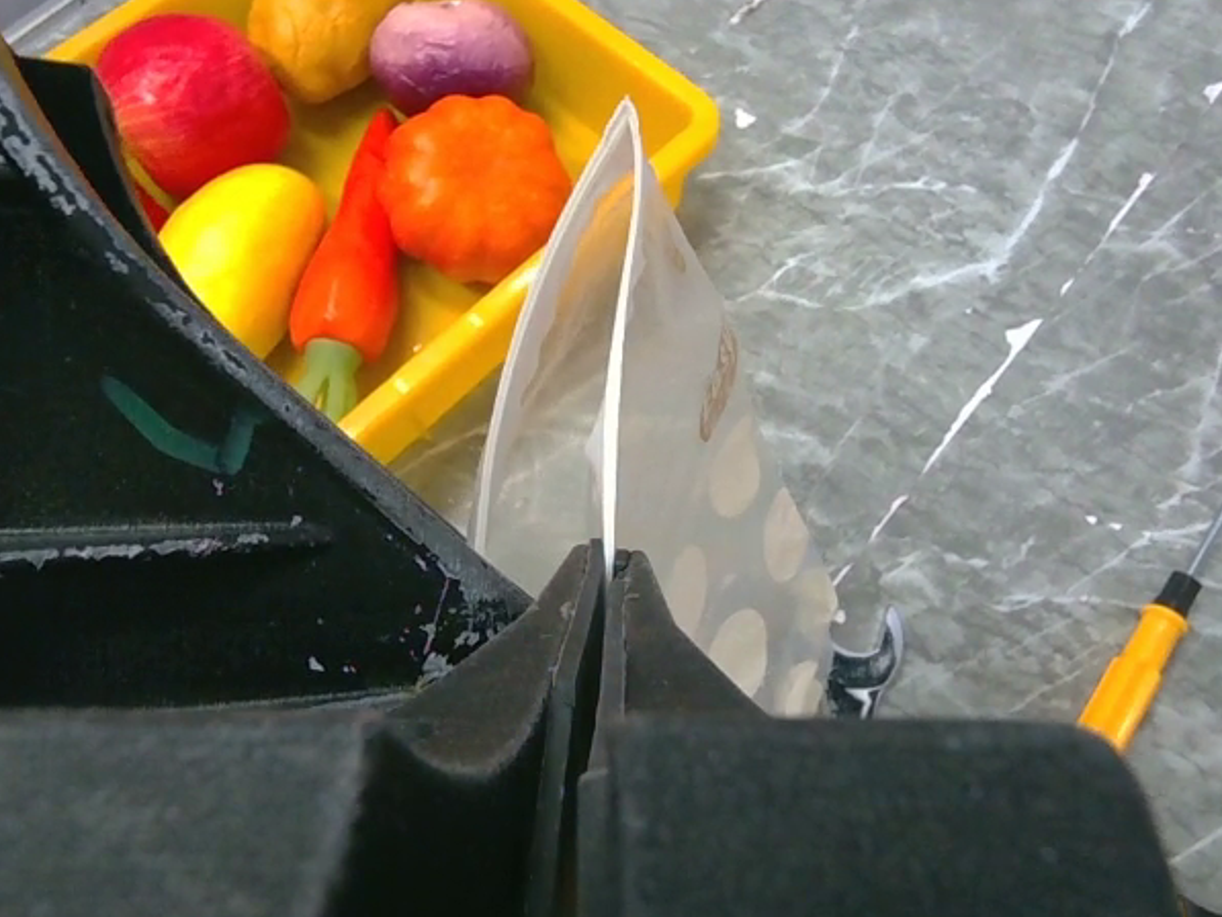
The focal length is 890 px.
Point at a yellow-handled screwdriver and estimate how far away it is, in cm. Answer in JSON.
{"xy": [1128, 684], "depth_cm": 34.3}
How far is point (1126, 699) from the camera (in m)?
0.34
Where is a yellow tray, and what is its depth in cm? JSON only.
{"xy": [598, 70], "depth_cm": 41.0}
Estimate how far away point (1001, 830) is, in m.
0.03
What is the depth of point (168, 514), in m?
0.10
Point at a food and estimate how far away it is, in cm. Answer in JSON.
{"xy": [449, 50], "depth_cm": 39.4}
